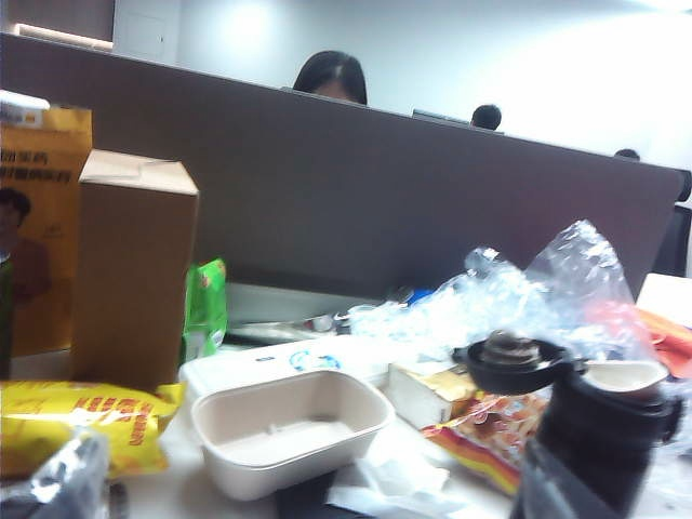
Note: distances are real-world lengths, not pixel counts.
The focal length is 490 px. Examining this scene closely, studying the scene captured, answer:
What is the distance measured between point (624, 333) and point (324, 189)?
0.435 meters

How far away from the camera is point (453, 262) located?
810mm

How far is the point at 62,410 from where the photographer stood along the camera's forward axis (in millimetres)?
367

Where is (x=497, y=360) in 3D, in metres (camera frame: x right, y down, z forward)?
(0.085, 0.060, 0.293)

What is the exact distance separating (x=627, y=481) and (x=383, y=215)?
542mm

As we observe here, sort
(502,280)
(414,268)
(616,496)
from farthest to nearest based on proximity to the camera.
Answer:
(414,268), (502,280), (616,496)

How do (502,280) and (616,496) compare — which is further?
(502,280)

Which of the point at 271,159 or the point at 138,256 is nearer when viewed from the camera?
the point at 138,256

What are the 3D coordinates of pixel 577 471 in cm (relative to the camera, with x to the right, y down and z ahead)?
(12.4, 11.8, 27.5)

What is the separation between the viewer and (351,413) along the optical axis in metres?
0.514

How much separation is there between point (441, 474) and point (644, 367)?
247 millimetres

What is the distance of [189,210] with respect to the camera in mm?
425

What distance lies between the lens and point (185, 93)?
26.24 inches

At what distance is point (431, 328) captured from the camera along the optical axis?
1.980 ft

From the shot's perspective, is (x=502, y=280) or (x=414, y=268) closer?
(x=502, y=280)

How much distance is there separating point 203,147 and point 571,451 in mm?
594

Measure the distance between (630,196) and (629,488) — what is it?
2.235 feet

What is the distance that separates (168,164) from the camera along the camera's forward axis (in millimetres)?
539

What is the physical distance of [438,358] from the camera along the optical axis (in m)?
0.605

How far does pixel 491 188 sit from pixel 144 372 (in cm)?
56.7

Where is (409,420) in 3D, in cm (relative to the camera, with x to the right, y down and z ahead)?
(6.2, 18.3, 56.5)

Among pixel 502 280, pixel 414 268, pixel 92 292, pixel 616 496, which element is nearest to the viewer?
pixel 616 496

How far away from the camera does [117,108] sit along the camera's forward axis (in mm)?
658
